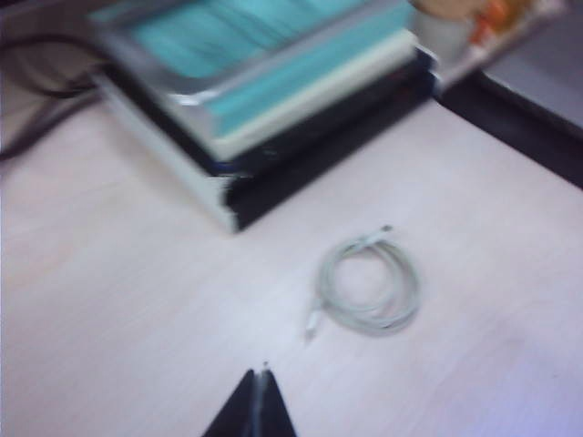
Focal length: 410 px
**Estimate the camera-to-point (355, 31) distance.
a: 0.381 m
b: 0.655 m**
a

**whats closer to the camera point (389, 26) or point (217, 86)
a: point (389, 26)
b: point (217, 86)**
b

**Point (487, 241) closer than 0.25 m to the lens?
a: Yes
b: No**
b

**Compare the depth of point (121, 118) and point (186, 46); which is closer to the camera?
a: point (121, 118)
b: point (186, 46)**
b

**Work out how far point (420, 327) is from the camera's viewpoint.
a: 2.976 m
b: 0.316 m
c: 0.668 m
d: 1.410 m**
b

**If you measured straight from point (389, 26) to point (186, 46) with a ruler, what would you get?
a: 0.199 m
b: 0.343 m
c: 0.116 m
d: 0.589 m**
a

